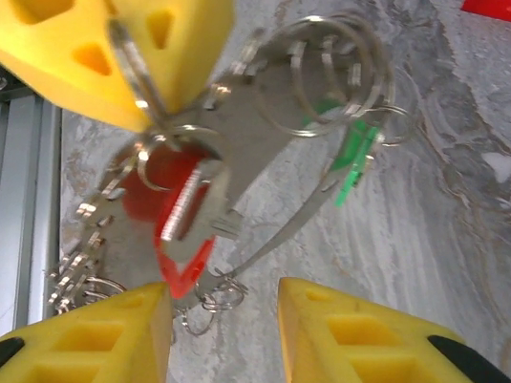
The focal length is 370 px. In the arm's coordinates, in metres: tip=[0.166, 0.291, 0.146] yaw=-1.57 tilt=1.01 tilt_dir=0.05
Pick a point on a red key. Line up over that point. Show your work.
Red key: at (173, 219)
Where the gripper would land: (245, 349)
Offset right in the picture ≈ -0.008 m
Offset up in the picture ≈ 0.011 m
Picture right, in the arm's axes = (cos(yaw), sin(yaw)) = (cos(-1.57), sin(-1.57)) = (0.001, -1.000)
Picture up, in the arm's axes = (-sin(yaw), cos(yaw)) = (1.000, 0.001)
Move = offset right × picture right + offset up × picture up = -0.008 × (0.001, -1.000) + 0.011 × (1.000, 0.001) = (0.011, 0.008) m
Target = tip + move = (0.166, 0.291) + (0.011, 0.008) = (0.177, 0.299) m
Distance to move = √(0.011² + 0.008²) = 0.014 m
Lined up already (within 0.02 m)? 0.014 < 0.02, so yes
